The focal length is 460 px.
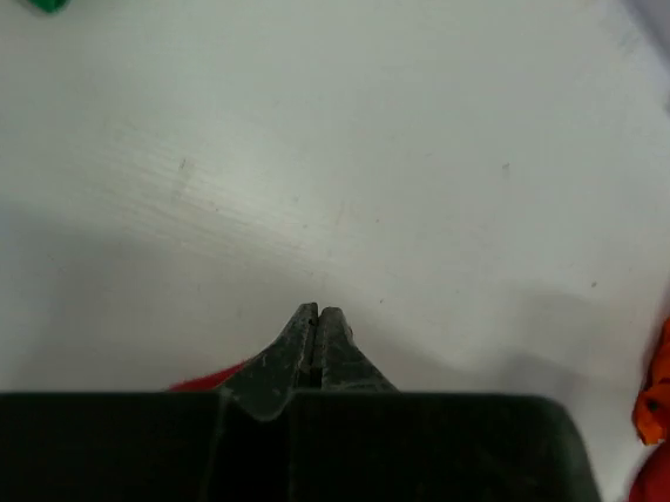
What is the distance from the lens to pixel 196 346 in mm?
283

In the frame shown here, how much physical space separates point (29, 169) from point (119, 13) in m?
0.090

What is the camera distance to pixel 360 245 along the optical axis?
1.097 feet

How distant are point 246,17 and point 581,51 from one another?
12.90 inches

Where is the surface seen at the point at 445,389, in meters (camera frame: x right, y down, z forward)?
(0.099, 0.124, 0.406)

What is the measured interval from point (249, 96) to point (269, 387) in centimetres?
23.0

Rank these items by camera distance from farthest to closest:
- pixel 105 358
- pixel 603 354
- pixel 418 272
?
pixel 603 354 > pixel 418 272 > pixel 105 358

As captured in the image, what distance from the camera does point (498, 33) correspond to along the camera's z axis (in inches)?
14.60

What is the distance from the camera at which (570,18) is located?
41.4cm

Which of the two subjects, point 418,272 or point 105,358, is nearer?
point 105,358

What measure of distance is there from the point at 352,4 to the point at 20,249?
0.243 metres

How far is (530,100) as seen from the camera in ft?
1.321

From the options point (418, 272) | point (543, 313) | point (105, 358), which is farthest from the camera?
point (543, 313)

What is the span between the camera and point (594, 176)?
47.1 centimetres

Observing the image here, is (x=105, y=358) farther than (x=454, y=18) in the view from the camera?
No

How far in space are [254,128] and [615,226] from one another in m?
0.429

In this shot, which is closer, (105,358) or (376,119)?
(105,358)

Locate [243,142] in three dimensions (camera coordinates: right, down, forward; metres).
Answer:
(-0.055, -0.065, 0.278)

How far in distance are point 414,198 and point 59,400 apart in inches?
13.09

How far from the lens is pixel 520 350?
1.487 ft

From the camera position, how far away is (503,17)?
37.1cm

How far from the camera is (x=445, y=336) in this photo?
1.296 feet

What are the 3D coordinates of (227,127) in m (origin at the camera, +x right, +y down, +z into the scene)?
(-0.063, -0.072, 0.272)
